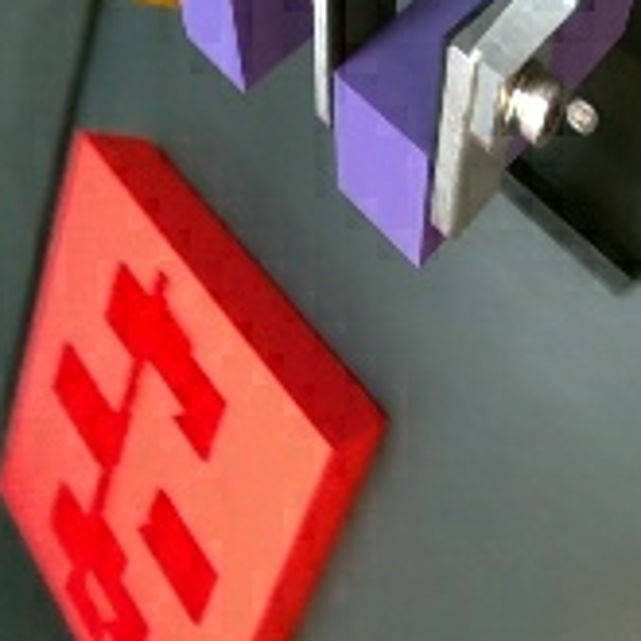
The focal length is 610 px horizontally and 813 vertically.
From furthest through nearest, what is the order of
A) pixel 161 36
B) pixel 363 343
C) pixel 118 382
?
pixel 161 36, pixel 118 382, pixel 363 343

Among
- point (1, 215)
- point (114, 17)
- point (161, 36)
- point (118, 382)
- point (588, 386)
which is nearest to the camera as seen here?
point (588, 386)

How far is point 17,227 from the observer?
1.677 ft

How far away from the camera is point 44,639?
0.506m

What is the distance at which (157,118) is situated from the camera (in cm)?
42.5

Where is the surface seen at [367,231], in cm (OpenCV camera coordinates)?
(2.6, -3.7, 32.9)

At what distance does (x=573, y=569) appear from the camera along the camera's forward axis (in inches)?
10.96

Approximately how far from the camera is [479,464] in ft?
0.991

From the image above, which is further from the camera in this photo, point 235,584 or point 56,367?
point 56,367

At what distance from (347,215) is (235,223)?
0.086m

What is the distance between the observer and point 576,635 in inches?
11.03

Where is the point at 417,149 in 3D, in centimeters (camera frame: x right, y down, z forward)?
(2.3, -3.0, 13.9)

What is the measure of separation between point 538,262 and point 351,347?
0.112 meters

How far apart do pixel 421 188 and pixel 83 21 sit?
396mm

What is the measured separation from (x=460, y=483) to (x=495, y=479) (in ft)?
0.063

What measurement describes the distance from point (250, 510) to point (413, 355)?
10.5 cm

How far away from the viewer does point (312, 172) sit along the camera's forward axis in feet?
1.143

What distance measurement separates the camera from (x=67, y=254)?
0.408 meters

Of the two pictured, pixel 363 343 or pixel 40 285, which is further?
pixel 40 285

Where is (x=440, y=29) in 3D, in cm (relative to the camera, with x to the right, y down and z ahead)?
(3.2, -5.8, 15.6)

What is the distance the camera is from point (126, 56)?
1.447 feet

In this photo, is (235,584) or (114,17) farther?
(114,17)
